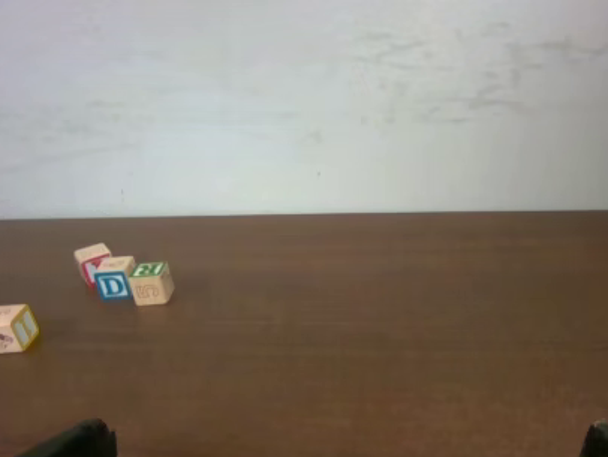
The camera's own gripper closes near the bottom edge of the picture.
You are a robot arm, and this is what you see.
How far are the gripper fingertips from the block near (5, 328) in centimeters? Answer: 40.6
